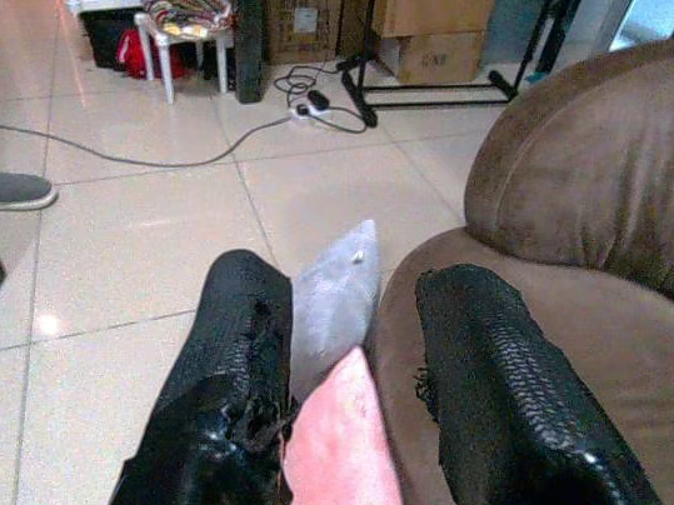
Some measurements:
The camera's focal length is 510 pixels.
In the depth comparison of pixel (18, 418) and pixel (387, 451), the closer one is pixel (387, 451).
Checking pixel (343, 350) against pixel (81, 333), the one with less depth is pixel (343, 350).
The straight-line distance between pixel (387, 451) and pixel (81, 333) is 31.5 inches.
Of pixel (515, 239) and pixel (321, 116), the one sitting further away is pixel (321, 116).
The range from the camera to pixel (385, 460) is 23.1 inches.
